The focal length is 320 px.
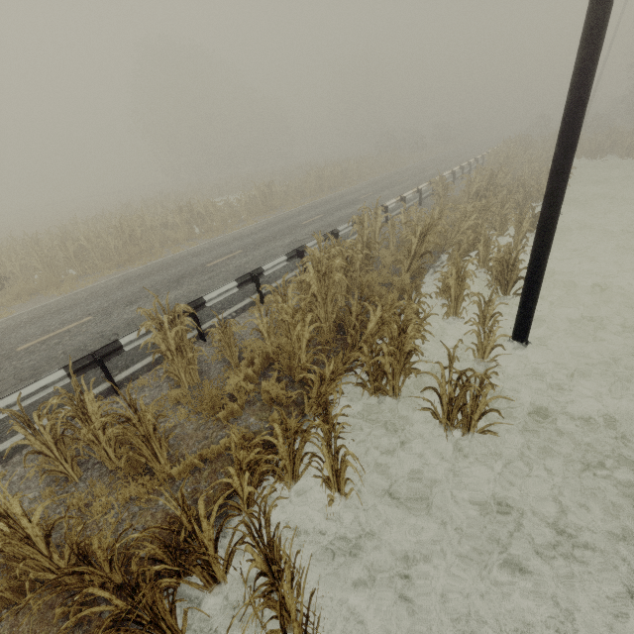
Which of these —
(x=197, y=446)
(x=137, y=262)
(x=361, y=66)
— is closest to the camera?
(x=197, y=446)

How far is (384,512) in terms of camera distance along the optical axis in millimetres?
4184

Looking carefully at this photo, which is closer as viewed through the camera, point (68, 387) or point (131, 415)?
point (131, 415)

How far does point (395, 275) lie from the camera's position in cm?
921

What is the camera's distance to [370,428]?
540cm

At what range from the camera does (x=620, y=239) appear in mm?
11484

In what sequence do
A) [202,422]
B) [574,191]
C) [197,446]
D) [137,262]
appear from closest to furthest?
[197,446]
[202,422]
[137,262]
[574,191]

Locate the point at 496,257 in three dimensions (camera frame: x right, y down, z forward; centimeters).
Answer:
(438, -146, 773)

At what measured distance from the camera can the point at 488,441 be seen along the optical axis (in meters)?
4.93

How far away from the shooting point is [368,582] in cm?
356

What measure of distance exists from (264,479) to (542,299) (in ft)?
28.0

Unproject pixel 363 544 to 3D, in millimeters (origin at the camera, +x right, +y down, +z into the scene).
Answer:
(566, 2793, 3895)

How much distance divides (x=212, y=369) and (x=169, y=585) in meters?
3.88

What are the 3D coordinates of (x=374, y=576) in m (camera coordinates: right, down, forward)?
(0.66, 2.94, 3.60)

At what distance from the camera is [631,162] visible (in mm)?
21594

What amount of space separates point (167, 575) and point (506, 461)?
459 cm

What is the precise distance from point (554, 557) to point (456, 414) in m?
1.79

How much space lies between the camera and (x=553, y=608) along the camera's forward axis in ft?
10.5

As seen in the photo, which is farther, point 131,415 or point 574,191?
point 574,191

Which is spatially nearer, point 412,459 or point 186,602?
point 186,602

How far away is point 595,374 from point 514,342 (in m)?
1.42
